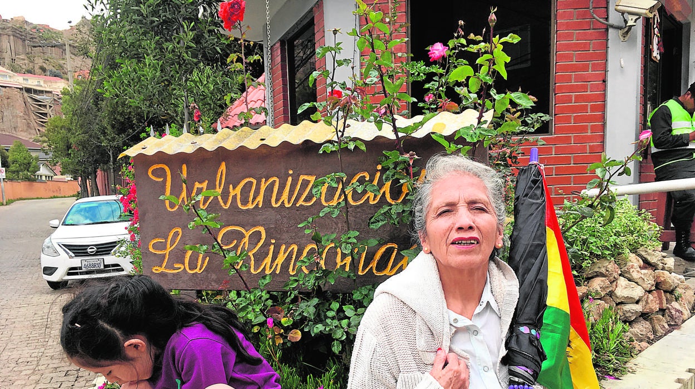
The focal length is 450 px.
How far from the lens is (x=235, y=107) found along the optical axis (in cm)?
805

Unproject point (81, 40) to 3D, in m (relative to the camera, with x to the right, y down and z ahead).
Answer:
(-7.01, -4.05, 11.84)

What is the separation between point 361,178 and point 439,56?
950 mm

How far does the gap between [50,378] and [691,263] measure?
6.07 metres

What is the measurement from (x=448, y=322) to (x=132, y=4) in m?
5.00

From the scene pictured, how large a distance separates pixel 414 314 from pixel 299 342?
3.57ft

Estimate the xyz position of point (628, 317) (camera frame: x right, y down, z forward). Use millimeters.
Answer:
(1785, 784, 2861)

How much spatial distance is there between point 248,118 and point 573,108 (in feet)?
9.82

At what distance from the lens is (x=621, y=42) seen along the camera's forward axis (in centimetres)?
396

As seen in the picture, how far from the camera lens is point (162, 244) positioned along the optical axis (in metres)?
2.39

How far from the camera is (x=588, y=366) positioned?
178cm

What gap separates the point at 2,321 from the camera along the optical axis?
5.70 metres

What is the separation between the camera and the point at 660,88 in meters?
5.98

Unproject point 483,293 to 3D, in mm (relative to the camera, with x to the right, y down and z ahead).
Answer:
(503, 365, 1663)

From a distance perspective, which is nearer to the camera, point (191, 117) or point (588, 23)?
point (588, 23)

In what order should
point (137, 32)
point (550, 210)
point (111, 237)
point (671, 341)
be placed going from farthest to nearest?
point (111, 237), point (137, 32), point (671, 341), point (550, 210)

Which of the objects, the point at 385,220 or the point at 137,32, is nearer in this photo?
the point at 385,220

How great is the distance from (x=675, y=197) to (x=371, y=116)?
385 cm

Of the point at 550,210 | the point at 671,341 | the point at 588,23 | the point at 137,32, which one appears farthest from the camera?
the point at 137,32

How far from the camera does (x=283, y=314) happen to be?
224 cm

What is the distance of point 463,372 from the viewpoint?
1458 mm

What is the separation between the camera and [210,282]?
2365mm

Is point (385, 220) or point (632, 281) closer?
point (385, 220)
